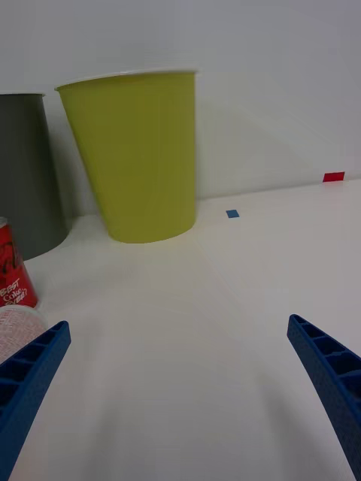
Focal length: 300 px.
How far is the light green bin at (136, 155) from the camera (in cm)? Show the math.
Actual size ≈ 22.7 cm
Opposite edges: (124, 75), (145, 242)
Apparent size = sqrt((145 - 124)^2 + (242 - 75)^2) = 168 px
Distance from the camera = focal length * actual size / apparent size = 300 * 22.7 / 168 = 40.5 cm
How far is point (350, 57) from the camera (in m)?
0.517
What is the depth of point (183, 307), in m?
0.309
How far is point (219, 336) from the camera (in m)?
0.266
